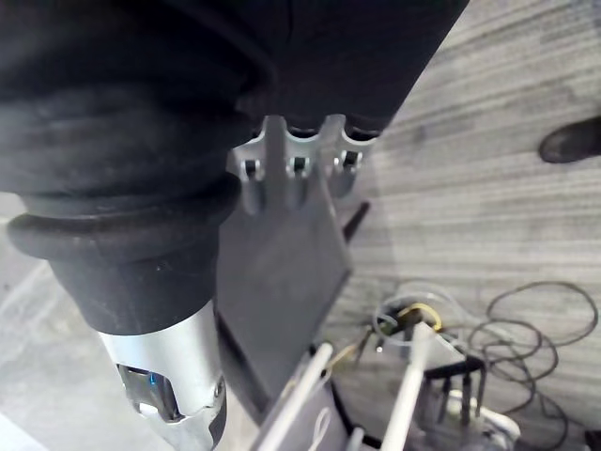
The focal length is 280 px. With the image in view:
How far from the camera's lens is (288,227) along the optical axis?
41.6 cm

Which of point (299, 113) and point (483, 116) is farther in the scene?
point (483, 116)

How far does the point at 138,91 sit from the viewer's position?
3.6 cm

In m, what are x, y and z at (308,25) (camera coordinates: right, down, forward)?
(0.003, -0.036, 0.048)

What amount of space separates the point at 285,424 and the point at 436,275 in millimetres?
715

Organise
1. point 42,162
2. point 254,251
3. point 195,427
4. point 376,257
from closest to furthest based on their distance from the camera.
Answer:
point 42,162 < point 195,427 < point 254,251 < point 376,257

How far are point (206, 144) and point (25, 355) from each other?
0.795ft

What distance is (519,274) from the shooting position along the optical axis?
25.74 inches

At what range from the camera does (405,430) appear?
87.0cm

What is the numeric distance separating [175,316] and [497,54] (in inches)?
25.06

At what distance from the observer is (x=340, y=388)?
133.2 cm

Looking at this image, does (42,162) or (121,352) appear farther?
(121,352)

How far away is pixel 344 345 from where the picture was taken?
3.673ft

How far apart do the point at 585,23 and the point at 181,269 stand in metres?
0.655

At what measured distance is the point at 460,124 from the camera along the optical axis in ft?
1.797

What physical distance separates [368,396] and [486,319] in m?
0.707

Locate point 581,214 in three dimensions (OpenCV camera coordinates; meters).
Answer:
(0.551, -0.042, 0.526)

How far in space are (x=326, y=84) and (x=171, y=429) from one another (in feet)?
0.334

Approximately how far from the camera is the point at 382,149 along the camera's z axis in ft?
2.121

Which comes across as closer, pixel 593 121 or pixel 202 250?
pixel 202 250

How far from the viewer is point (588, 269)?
57.1 centimetres

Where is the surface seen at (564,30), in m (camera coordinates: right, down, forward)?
(0.415, -0.315, 0.410)

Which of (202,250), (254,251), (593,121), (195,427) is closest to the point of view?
(202,250)
